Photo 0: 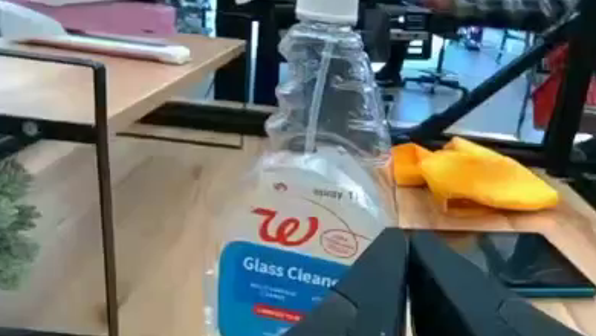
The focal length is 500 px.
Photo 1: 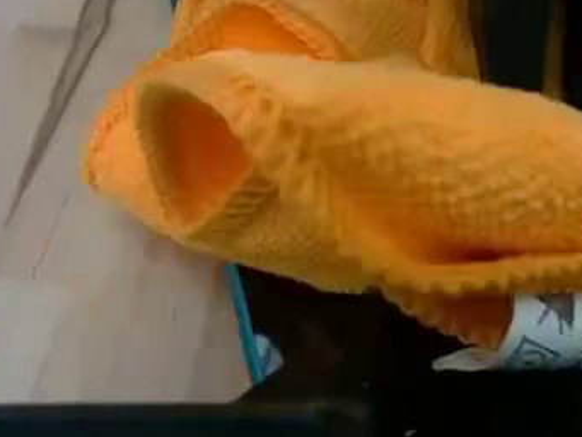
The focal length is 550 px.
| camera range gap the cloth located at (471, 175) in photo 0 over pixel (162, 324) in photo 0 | 0.237 meters. |
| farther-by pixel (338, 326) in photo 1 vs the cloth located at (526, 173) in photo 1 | 0.043 meters. |
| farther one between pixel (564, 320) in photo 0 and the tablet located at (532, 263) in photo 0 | The tablet located at (532, 263) in photo 0. |
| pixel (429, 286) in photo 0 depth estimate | 0.082 meters. |
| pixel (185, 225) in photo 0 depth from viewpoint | 0.506 meters. |
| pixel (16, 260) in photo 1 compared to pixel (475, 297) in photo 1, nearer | Pixel (475, 297) in photo 1. |
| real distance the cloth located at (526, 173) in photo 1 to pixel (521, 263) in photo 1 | 0.010 meters. |
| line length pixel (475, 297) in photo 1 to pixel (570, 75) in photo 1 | 0.050 meters. |
